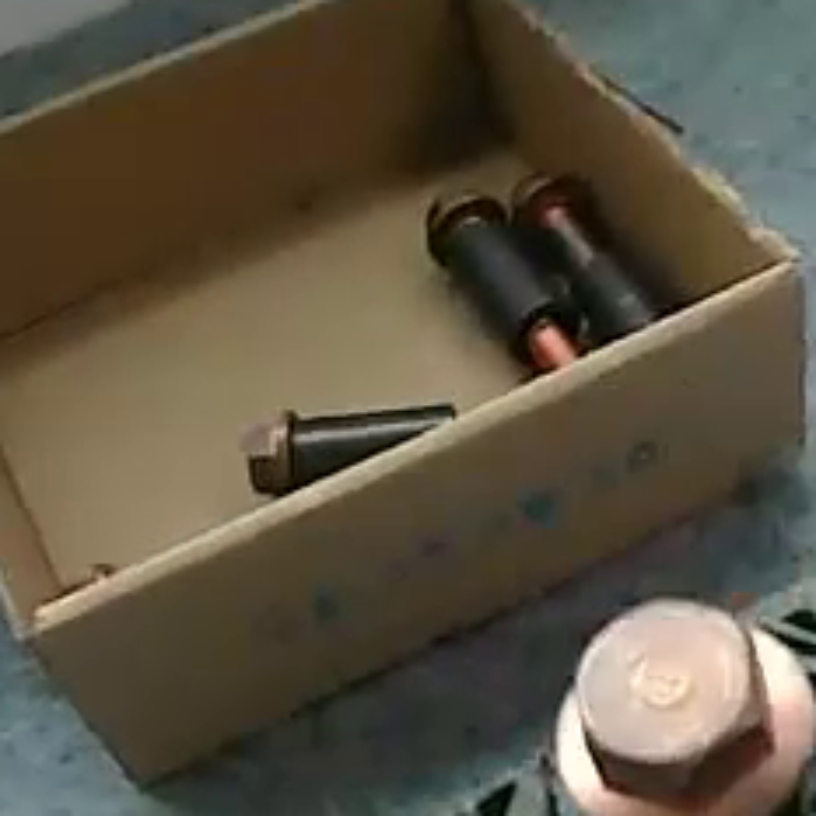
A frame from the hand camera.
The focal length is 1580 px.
depth from camera for the bolt at column 667, row 684
Roughly is fine. Answer in a sentence. -> I'd say 5 inches.
The bolt at column 667, row 684 and the cardboard box at column 169, row 257: distance? Roughly is fine. Tell me briefly. -> Best guess: 12 inches.
Tell me if the bolt at column 667, row 684 would slide into a 1.3 inches opening without touching the sides. -> yes
What's the distance from my viewpoint to the cardboard box? Roughly is fine. Tell me briefly. -> About 15 inches.
